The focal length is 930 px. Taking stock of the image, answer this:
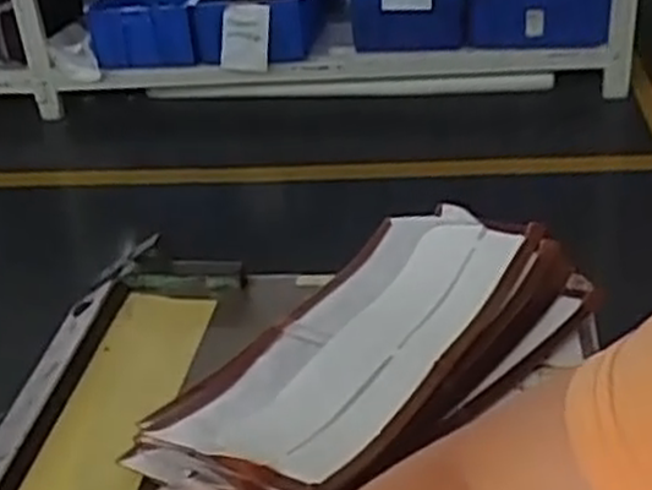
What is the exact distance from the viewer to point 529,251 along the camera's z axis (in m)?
0.51

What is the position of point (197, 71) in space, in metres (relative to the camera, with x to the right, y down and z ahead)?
(-0.379, -0.509, 2.741)

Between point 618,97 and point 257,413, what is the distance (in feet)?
7.88

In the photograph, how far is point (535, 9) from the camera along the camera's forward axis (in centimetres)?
246.4

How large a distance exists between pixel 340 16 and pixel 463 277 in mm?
2254

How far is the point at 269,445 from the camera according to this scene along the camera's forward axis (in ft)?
1.36

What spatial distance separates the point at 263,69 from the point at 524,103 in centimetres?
76.9

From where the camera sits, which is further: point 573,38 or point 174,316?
point 573,38

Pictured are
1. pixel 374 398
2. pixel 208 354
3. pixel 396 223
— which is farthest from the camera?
pixel 396 223

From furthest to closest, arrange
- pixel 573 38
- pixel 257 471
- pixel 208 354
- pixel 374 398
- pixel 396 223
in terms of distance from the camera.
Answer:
pixel 573 38, pixel 396 223, pixel 208 354, pixel 374 398, pixel 257 471

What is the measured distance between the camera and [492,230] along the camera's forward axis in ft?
1.74

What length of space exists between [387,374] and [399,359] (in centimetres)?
1.2

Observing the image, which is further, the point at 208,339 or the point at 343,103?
the point at 343,103

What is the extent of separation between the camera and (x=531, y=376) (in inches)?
18.90

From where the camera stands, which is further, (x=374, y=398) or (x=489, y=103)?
(x=489, y=103)

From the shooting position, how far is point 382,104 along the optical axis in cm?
282.5

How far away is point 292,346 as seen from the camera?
0.49 meters

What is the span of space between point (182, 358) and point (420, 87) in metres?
2.32

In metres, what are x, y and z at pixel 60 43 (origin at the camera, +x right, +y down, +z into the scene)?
(-0.804, -0.609, 2.809)

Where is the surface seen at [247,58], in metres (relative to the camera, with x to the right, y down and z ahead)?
(-0.228, -0.541, 2.705)

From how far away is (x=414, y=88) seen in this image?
2748 millimetres

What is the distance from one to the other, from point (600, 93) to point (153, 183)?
1.33 meters

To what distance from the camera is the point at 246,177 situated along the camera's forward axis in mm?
2556
